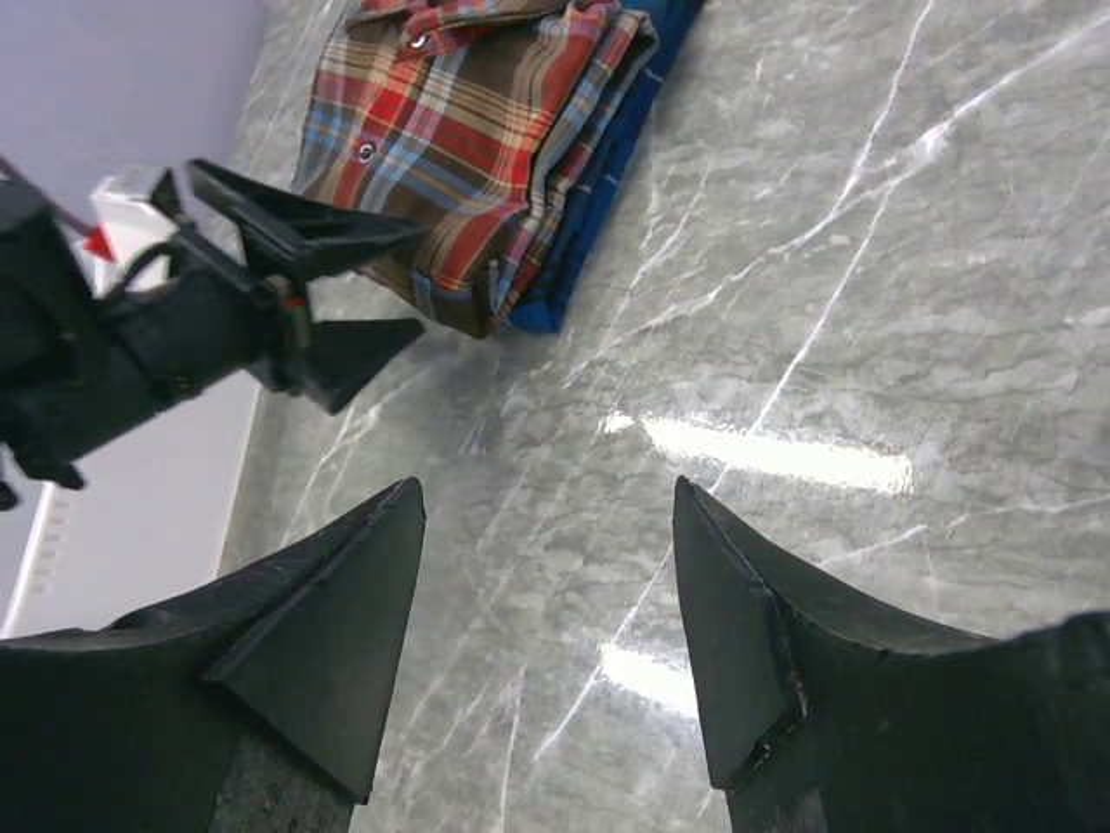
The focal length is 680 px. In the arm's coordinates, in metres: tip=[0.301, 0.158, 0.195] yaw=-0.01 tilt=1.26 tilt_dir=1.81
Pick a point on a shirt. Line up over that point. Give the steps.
Shirt: pixel (437, 103)
Where the gripper would land: (825, 558)
Gap right in the image ~ -0.172 m
Gap up in the image ~ 0.268 m
Image right, in the arm's axes = (cos(yaw), sin(yaw)) = (cos(-0.01), sin(-0.01)) = (1.000, -0.010)
Image up, in the arm's axes = (-sin(yaw), cos(yaw)) = (0.010, 1.000)
Move = gap right * image right + gap up * image up = -0.172 * (1.000, -0.010) + 0.268 * (0.010, 1.000) = (-0.169, 0.270) m
Target = tip + move = (0.301, 0.158) + (-0.169, 0.270) = (0.132, 0.428) m
Length of the move = sqrt((-0.169)**2 + 0.270**2) = 0.319 m
Lined up before the move (within 0.02 m)? 0.319 >= 0.02, so no
